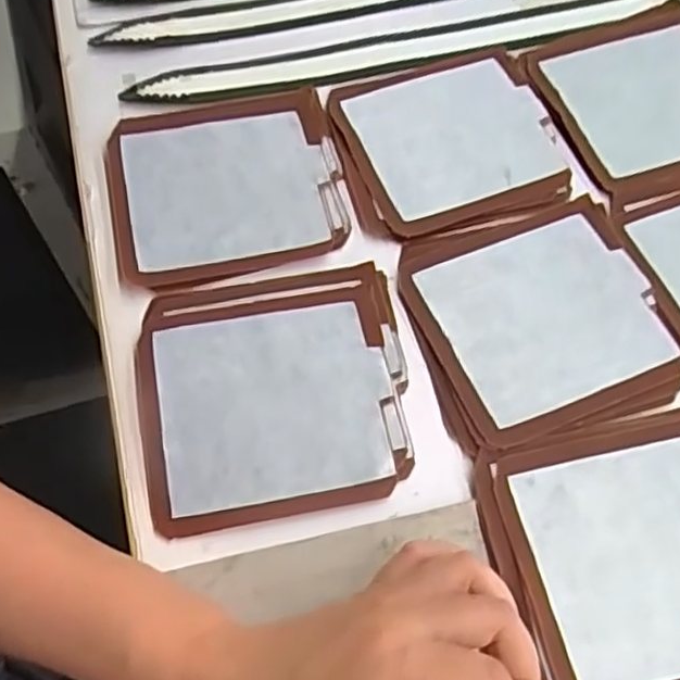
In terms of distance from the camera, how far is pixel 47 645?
1.052 ft

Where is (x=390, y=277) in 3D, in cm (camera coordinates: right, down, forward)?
(2.9, -3.6, 44.5)

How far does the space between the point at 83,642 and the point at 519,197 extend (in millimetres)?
346

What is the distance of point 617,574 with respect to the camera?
0.36m

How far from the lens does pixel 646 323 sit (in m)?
0.43

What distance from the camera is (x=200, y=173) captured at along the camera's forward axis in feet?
1.58

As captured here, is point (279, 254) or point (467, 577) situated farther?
point (279, 254)

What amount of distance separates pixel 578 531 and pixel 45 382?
2.724 ft

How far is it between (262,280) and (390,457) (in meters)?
0.13

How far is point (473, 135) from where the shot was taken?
1.621ft

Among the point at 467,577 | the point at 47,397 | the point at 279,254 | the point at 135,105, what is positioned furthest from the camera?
the point at 47,397

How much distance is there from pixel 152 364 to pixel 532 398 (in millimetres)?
209

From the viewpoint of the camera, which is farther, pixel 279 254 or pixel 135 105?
pixel 135 105

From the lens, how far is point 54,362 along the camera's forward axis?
3.632ft

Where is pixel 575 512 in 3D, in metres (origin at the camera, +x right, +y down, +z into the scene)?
(0.118, 0.087, 0.378)

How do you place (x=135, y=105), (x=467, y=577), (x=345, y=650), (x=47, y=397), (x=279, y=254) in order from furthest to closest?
(x=47, y=397) → (x=135, y=105) → (x=279, y=254) → (x=467, y=577) → (x=345, y=650)

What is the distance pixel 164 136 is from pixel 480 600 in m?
0.35

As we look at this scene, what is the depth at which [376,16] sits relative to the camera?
0.55 meters

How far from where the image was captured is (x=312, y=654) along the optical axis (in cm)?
28.8

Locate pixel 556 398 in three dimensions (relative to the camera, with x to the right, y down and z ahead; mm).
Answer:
(116, 32, 407)

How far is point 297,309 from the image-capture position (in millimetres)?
435

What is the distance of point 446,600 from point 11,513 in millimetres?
203
